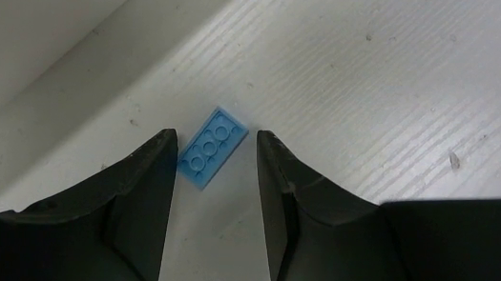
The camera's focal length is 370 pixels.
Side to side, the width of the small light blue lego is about 16 millimeters.
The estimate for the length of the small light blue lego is 31 millimeters.
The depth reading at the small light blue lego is 154 millimeters.
